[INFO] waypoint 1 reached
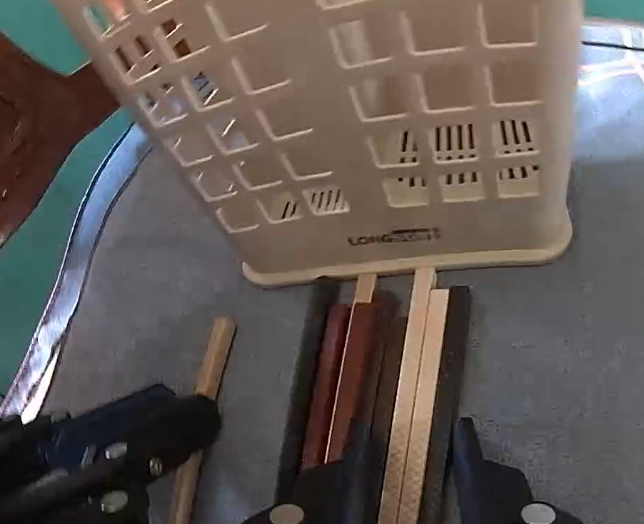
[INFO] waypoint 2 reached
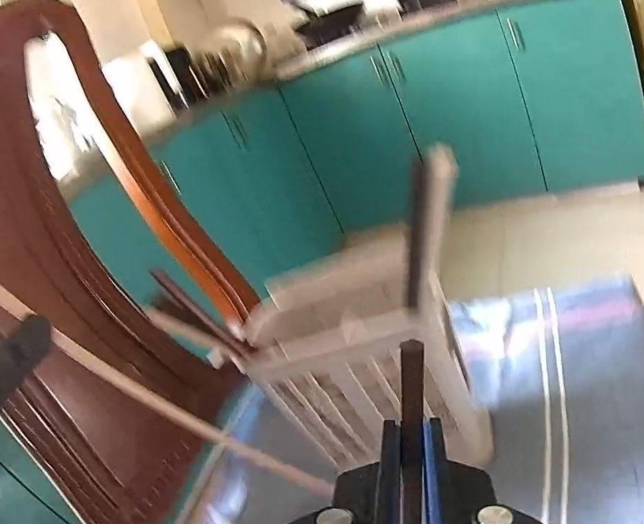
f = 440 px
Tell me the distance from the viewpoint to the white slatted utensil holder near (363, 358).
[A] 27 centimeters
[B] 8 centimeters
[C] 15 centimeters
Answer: [A] 27 centimeters
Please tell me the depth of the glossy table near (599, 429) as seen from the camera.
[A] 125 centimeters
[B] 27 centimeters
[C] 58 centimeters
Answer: [B] 27 centimeters
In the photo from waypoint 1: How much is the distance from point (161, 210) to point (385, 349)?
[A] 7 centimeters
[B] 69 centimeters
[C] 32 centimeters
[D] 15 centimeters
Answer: [D] 15 centimeters
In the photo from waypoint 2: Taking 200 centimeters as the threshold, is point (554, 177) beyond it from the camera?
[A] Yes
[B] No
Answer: [B] No
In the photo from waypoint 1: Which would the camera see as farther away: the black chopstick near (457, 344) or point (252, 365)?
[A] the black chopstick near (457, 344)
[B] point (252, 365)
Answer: [B] point (252, 365)
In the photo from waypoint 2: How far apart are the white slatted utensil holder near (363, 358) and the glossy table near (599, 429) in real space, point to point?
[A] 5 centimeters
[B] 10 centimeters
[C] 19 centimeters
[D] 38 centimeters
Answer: [C] 19 centimeters
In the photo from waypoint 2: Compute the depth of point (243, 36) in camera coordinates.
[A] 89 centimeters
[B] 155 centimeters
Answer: [B] 155 centimeters
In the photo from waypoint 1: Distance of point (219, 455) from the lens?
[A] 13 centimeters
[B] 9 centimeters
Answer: [A] 13 centimeters
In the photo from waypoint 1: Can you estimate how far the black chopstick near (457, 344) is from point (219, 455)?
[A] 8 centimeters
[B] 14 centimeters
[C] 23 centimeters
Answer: [A] 8 centimeters
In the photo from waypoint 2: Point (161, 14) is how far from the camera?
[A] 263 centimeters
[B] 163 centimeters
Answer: [B] 163 centimeters
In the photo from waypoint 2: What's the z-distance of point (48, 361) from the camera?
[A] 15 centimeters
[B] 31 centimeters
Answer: [B] 31 centimeters
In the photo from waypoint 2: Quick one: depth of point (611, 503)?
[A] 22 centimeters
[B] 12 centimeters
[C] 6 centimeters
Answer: [A] 22 centimeters
